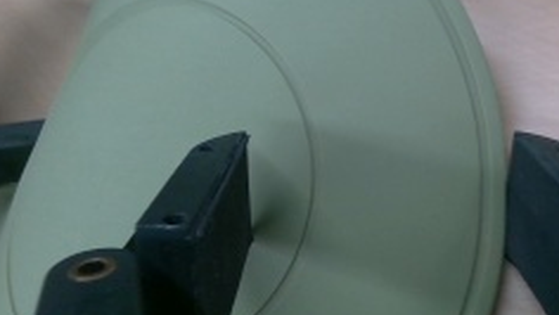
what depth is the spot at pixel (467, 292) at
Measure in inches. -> 3.4
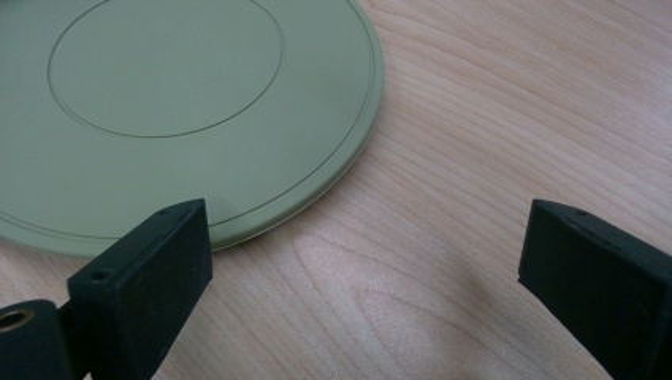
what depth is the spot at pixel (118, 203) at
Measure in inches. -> 3.6
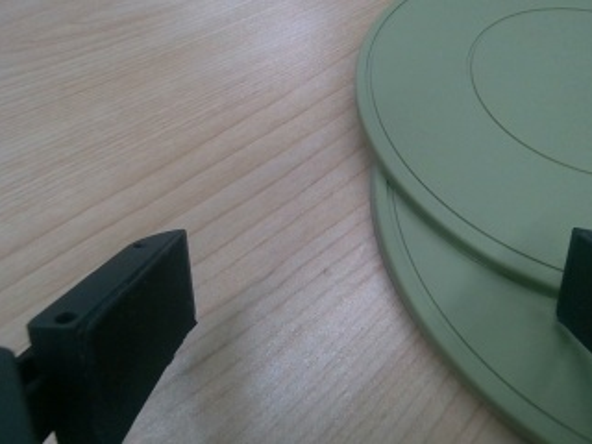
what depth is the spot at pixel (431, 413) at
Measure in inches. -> 3.8
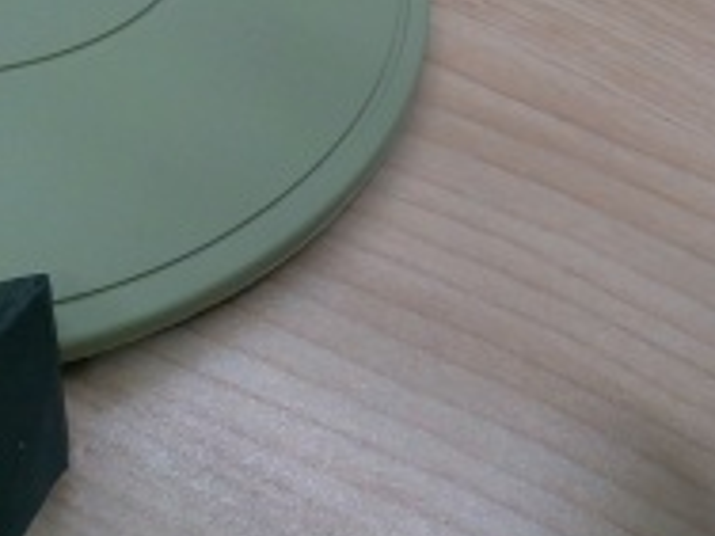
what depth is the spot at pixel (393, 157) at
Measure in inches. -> 5.1
